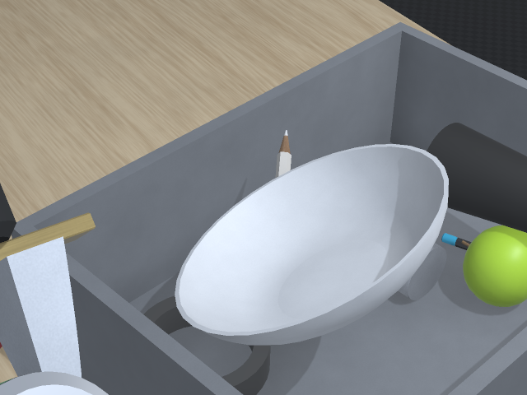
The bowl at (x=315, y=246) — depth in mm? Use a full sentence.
The bowl at (x=315, y=246) is at a depth of 717 mm.

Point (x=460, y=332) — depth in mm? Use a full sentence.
Point (x=460, y=332) is at a depth of 778 mm.

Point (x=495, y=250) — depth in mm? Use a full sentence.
Point (x=495, y=250) is at a depth of 765 mm.

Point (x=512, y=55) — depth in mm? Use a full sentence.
Point (x=512, y=55) is at a depth of 2782 mm.

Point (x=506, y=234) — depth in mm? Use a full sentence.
Point (x=506, y=234) is at a depth of 771 mm.

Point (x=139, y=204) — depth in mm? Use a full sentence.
Point (x=139, y=204) is at a depth of 753 mm.

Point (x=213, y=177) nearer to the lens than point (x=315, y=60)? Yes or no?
yes

